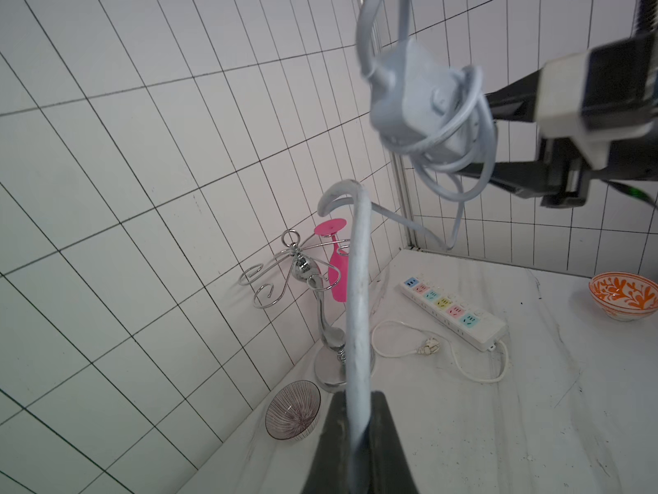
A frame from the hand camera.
Pixel (198, 318) or pixel (399, 116), farther from camera?
Options: pixel (399, 116) | pixel (198, 318)
pixel (198, 318)
distance camera pixel (503, 453)
Options: 28 cm | 19 cm | 41 cm
41 cm
How much greater is the camera distance to pixel (463, 276) than to pixel (522, 343)?
Options: 11 cm | 23 cm | 5 cm | 48 cm
23 cm
For this photo, is pixel (58, 129) or pixel (485, 110) closer to the camera?
Options: pixel (485, 110) | pixel (58, 129)
pixel (485, 110)
Estimate how far pixel (198, 318) lies from pixel (58, 129) in the physical scene.
Options: 9 cm | 17 cm | 33 cm | 5 cm
33 cm
